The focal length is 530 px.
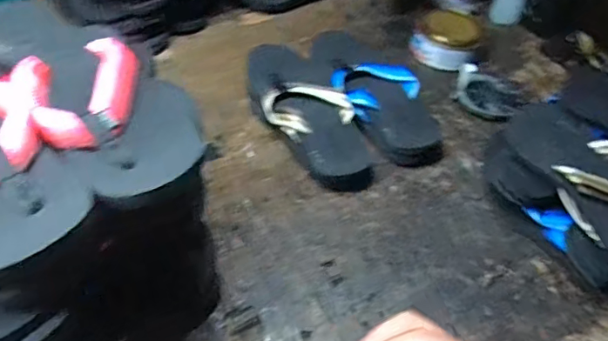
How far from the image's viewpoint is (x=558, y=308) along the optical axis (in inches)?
22.40

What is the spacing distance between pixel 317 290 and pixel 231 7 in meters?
0.498

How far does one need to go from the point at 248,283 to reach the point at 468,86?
41.7cm

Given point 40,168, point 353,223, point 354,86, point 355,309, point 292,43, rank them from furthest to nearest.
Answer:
point 292,43
point 354,86
point 353,223
point 355,309
point 40,168

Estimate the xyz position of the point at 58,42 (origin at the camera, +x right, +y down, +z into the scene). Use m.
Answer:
(-0.203, -0.106, 0.442)

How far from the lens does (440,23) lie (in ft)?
2.643

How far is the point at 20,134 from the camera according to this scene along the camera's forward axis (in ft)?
1.169

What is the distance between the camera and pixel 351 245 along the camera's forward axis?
60.6cm

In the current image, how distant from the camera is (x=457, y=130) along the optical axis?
738 mm

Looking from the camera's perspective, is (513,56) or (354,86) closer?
(354,86)

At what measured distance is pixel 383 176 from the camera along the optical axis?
669 millimetres

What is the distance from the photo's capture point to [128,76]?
0.414 m

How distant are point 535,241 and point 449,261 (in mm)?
110

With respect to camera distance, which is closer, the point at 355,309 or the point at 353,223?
the point at 355,309

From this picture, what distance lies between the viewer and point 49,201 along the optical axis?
0.340 meters

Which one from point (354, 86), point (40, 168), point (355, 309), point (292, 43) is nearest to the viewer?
point (40, 168)

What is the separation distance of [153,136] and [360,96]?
371 mm

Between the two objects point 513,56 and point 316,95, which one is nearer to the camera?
point 316,95

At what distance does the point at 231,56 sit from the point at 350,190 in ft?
0.964

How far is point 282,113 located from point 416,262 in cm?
24.6

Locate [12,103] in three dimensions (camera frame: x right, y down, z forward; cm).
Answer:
(-20.1, -4.7, 36.9)

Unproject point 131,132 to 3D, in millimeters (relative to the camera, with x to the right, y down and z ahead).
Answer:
(-126, -28, 390)

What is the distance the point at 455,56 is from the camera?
2.608 feet
